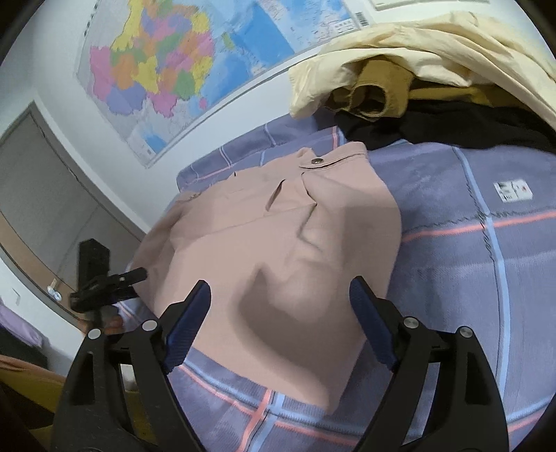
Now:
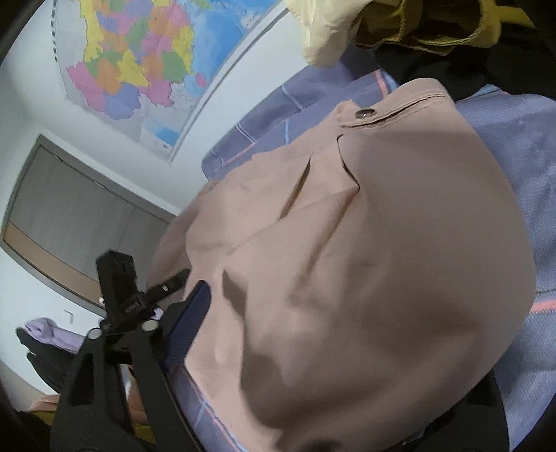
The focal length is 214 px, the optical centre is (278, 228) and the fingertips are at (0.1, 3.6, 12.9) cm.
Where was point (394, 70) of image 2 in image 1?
[344, 127]
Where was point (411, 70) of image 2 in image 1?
[353, 129]
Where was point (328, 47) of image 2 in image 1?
[305, 108]
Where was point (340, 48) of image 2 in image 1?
[313, 110]
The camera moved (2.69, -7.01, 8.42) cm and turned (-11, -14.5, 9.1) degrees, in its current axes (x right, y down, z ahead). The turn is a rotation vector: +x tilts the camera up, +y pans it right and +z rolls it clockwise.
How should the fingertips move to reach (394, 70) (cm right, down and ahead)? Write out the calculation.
In image 1: (344, 127)
Lens distortion: too large to triangulate
Estimated depth ~ 14.0 cm
Right of the camera ~ 11.2 cm
Down from the camera ~ -15.2 cm
Offset = (right, down, depth) - fingertips = (11.2, -15.2, 14.0) - (0.1, 3.6, 12.9) = (11.1, -18.8, 1.1) cm
Between the fingers? no
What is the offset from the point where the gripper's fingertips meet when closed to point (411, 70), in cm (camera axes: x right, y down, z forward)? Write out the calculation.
In image 1: (353, 129)
Lens distortion: too large to triangulate
Estimated depth ~ 12.2 cm
Right of the camera ~ 11.8 cm
Down from the camera ~ -13.9 cm
Offset = (right, down, depth) - fingertips = (11.8, -13.9, 12.2) - (0.1, 3.6, 12.9) = (11.7, -17.5, -0.7) cm
Between the fingers? no
